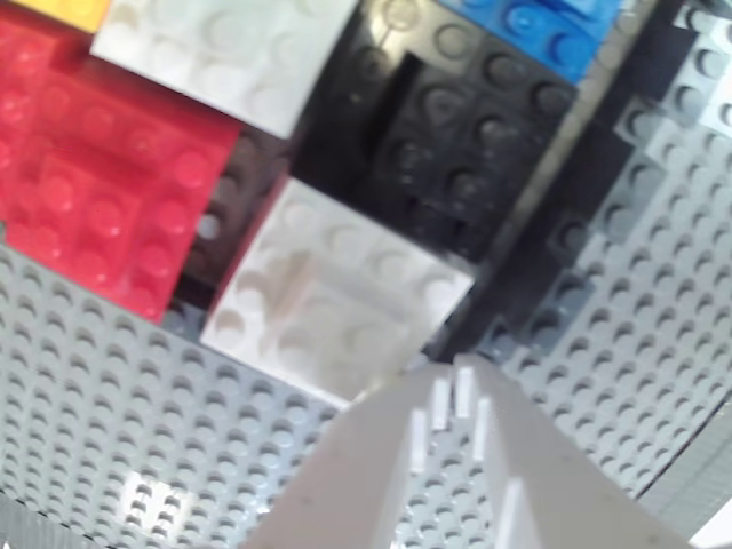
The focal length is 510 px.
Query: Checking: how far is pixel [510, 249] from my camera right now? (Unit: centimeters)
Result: 10.6 centimeters
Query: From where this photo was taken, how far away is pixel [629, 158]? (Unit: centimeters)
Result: 8.9 centimeters
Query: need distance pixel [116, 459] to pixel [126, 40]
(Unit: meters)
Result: 0.112 meters
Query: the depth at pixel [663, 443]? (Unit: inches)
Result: 5.5 inches
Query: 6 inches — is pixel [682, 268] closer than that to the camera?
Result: Yes
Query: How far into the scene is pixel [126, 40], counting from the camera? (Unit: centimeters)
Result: 6.0 centimeters
